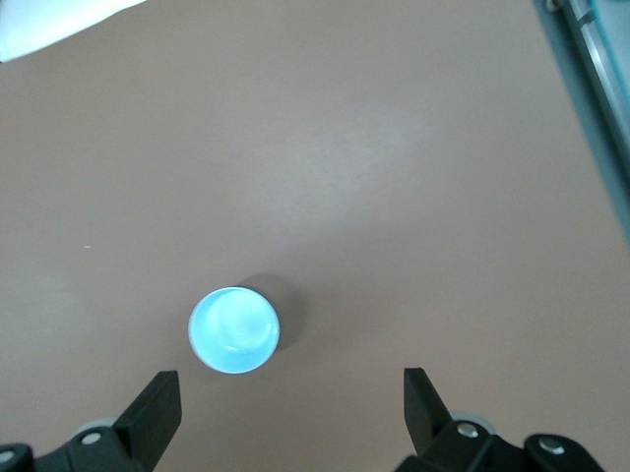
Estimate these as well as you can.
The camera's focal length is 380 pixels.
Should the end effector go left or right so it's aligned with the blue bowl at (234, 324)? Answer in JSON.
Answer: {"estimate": "left"}
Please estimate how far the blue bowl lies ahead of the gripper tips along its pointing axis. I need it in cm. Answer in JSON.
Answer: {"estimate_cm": 38.5}
